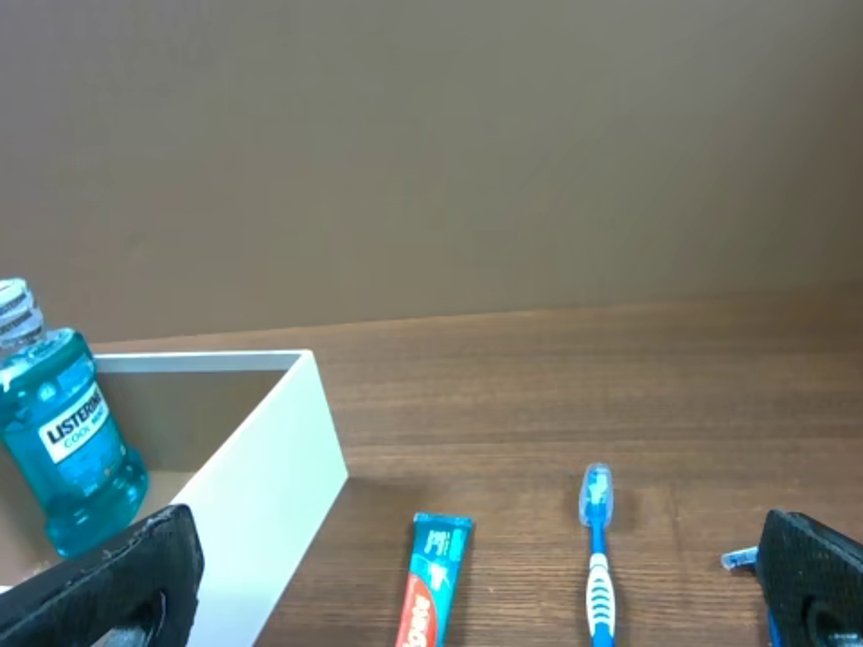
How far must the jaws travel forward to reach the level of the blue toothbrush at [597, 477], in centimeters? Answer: 20 cm
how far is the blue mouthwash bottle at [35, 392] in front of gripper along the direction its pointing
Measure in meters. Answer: 0.20 m
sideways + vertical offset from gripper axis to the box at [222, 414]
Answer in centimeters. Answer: left: 18 cm, down: 15 cm
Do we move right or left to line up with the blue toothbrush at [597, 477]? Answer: right
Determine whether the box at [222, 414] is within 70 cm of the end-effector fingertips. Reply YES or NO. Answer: YES
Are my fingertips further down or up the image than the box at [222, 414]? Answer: down
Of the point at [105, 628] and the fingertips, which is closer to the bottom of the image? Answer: the point at [105, 628]
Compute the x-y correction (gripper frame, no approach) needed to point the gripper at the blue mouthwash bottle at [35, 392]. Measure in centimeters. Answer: left: 25 cm, down: 10 cm
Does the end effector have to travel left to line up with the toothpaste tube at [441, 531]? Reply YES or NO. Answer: YES
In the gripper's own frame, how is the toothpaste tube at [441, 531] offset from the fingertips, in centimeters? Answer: left: 3 cm, down: 18 cm, forward: 18 cm
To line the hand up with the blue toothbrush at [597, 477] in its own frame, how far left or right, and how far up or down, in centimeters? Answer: right: 6 cm, down: 16 cm
